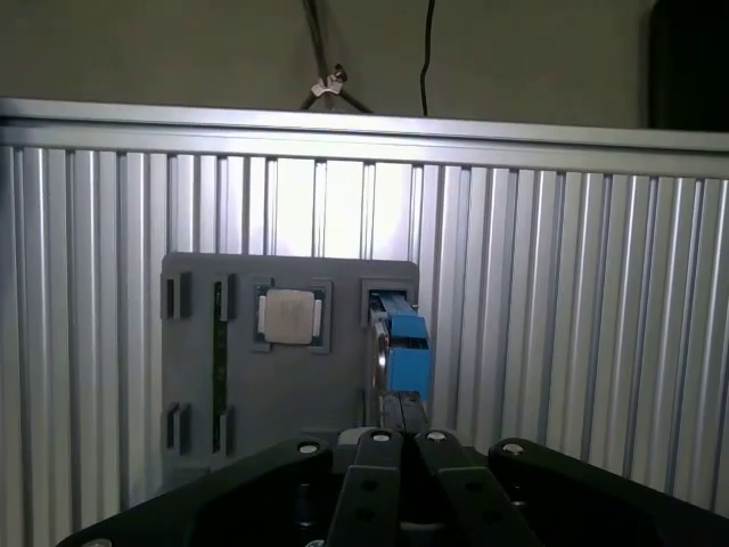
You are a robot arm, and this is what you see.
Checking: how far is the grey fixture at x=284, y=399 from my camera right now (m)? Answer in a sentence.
In this image, the depth of the grey fixture at x=284, y=399 is roughly 0.370 meters.

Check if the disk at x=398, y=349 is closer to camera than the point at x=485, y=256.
Yes

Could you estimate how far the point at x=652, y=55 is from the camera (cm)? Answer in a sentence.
The point at x=652, y=55 sits 112.8 centimeters from the camera.

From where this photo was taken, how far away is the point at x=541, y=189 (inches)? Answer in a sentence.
The point at x=541, y=189 appears at a camera distance of 14.6 inches.

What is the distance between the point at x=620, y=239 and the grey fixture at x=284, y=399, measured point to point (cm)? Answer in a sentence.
The direct distance between the point at x=620, y=239 and the grey fixture at x=284, y=399 works out to 31.1 centimeters.

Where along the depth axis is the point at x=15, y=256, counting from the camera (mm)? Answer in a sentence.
The estimated depth of the point at x=15, y=256 from the camera is 361 millimeters.

